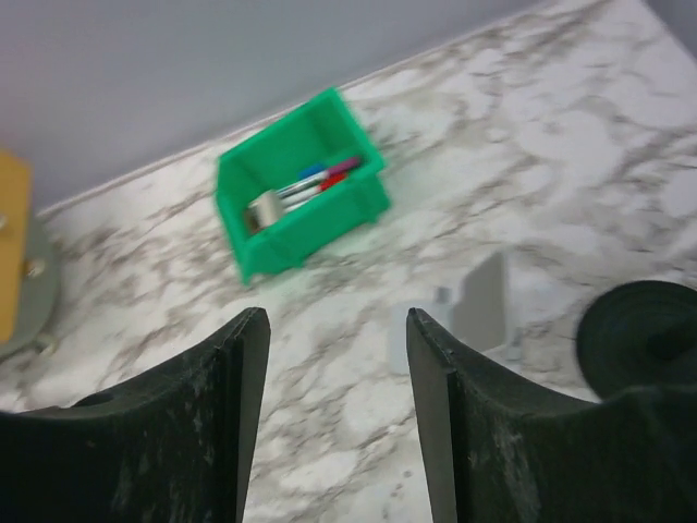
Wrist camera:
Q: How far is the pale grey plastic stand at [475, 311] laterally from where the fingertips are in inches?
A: right by 3.6
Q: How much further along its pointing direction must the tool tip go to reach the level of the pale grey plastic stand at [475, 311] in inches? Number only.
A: 3.3
